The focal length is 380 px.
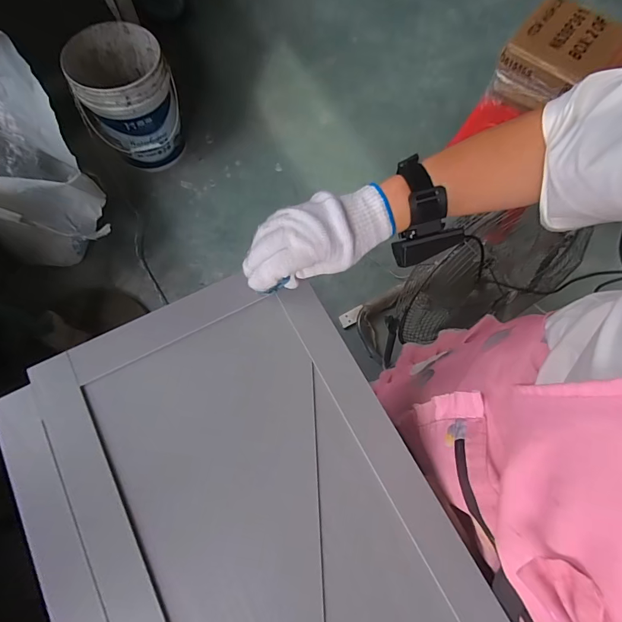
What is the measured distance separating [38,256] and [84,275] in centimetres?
16.5

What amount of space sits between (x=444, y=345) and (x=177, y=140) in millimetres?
1361

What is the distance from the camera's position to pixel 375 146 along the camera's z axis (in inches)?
68.80

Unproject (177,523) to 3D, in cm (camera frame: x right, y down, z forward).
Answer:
(-12.6, 20.0, 35.4)

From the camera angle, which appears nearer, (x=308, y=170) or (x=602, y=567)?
(x=602, y=567)

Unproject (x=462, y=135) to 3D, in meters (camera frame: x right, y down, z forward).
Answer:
(0.475, -0.549, 1.178)

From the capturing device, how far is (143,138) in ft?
4.47

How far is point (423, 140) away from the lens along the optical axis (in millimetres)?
1765

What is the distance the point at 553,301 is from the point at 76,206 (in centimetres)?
142.6

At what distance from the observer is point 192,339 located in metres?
0.41

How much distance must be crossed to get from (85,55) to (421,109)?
54.83 inches

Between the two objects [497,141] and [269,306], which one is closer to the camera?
[497,141]

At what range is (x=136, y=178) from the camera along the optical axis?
5.962 ft

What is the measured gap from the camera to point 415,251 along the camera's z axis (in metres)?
0.39

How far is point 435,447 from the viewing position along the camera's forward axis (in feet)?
1.32

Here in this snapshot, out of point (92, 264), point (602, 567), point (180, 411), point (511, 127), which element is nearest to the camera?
point (602, 567)

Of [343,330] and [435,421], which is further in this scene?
[343,330]

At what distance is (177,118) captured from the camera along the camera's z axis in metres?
1.45

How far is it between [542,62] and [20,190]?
1.39 m

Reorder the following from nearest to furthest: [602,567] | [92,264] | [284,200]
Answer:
[602,567] → [92,264] → [284,200]

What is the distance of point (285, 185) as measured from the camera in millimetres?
1603

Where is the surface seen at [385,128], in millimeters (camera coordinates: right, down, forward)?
(347, -851, 1754)

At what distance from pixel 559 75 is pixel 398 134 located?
0.86 meters
